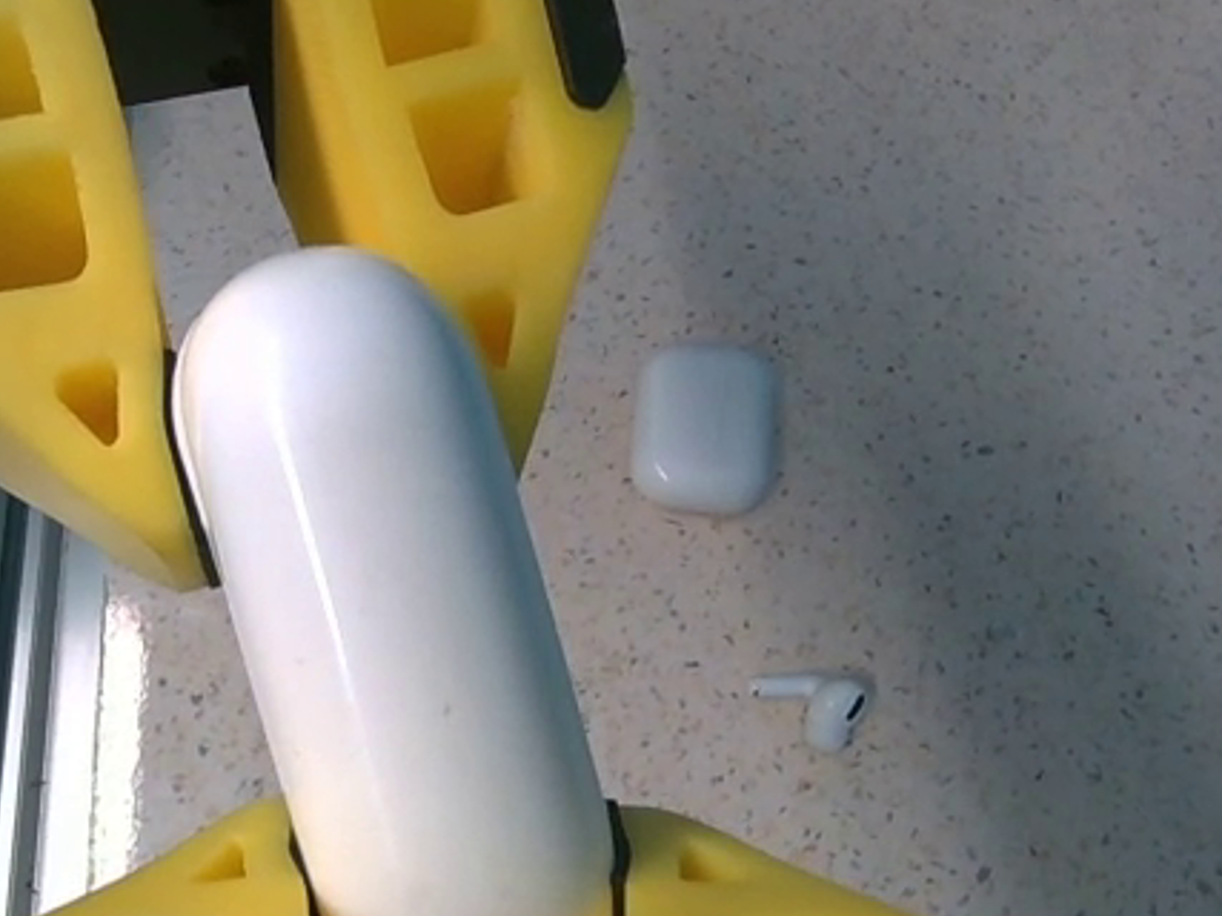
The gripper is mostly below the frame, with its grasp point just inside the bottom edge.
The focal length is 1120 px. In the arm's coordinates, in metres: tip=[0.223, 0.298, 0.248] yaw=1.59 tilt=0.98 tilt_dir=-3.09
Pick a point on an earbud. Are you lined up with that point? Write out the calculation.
Earbud: pixel (837, 699)
Where the gripper would land if lowered straight down: (473, 877)
Offset right in the image: about 0.095 m
Offset up in the image: about 0.082 m
Image right, in the arm's axes = (cos(yaw), sin(yaw)) = (cos(1.59), sin(1.59)) = (-0.019, 1.000)
Image up, in the arm's axes = (-sin(yaw), cos(yaw)) = (-1.000, -0.019)
Move = offset right * image right + offset up * image up = 0.095 * (-0.019, 1.000) + 0.082 * (-1.000, -0.019) = (-0.084, 0.093) m
New position = tip + move = (0.223, 0.298) + (-0.084, 0.093) = (0.139, 0.391) m
Length of the move = sqrt((-0.084)^2 + 0.093^2) = 0.125 m
Lined up (within 0.02 m)? 0.125 >= 0.02, so no
